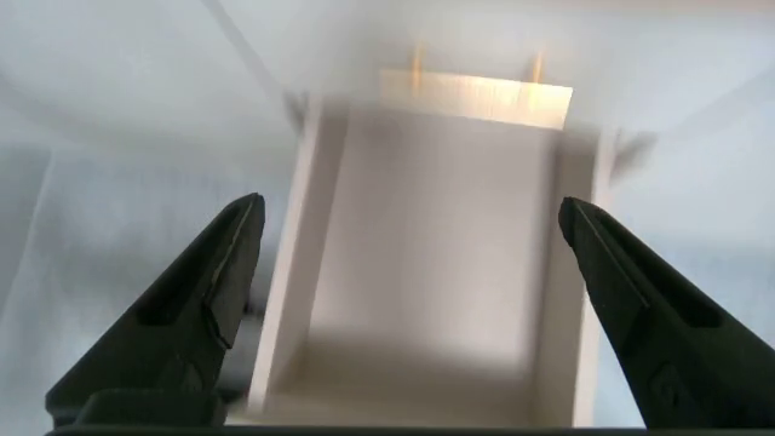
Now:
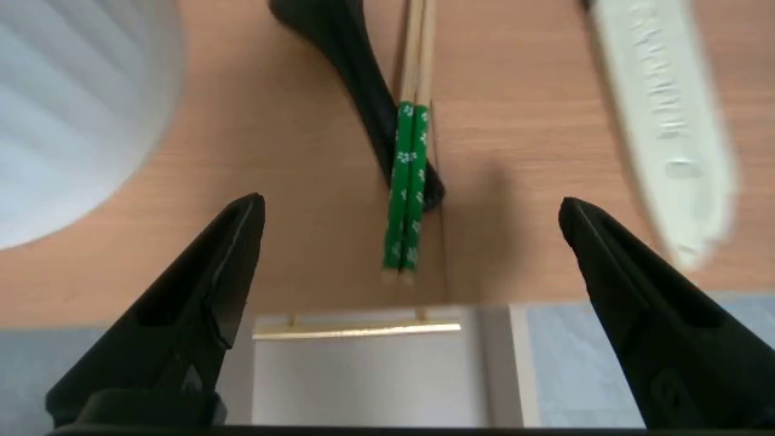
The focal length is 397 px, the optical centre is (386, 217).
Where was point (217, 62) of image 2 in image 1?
out of view
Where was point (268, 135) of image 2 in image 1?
out of view
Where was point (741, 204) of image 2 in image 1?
out of view
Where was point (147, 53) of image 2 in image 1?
out of view
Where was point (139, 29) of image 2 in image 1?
out of view
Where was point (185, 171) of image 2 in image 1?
out of view
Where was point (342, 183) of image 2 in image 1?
out of view
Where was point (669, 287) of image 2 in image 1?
on the gripper
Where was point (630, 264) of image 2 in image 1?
on the gripper
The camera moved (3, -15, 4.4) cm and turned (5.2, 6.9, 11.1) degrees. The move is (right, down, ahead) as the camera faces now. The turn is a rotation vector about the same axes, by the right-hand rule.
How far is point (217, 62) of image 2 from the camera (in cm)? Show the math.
Match in image 1: out of view, so can't triangulate
Estimated depth ≈ 21.2 cm
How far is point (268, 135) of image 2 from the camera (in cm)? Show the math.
Match in image 1: out of view, so can't triangulate
Estimated depth ≈ 19.9 cm
